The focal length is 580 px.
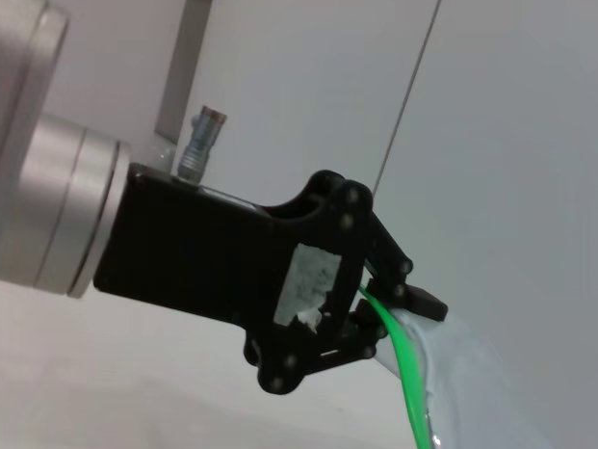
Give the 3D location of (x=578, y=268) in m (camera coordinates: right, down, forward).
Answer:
(0.194, 0.030, 0.405)

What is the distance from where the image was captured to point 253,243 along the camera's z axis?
0.198 meters

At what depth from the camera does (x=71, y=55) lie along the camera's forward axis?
894 mm

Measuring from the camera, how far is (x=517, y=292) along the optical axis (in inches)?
17.32

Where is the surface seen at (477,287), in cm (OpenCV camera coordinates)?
(14.3, 5.1, 46.8)

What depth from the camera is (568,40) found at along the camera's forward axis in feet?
1.378

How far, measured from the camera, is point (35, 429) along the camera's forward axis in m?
0.287

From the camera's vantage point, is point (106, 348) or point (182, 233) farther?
point (106, 348)

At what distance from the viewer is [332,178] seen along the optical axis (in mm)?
215

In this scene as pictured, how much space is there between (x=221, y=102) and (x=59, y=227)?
70.5cm

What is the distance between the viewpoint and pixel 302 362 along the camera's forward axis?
215 millimetres

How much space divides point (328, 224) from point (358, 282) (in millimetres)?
27

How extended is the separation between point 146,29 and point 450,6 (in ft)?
1.913

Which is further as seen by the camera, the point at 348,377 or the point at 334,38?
the point at 334,38

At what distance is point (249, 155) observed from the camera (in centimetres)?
77.1

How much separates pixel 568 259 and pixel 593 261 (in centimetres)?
1.7

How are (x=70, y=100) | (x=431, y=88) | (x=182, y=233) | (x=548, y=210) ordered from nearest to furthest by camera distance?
(x=182, y=233)
(x=548, y=210)
(x=431, y=88)
(x=70, y=100)

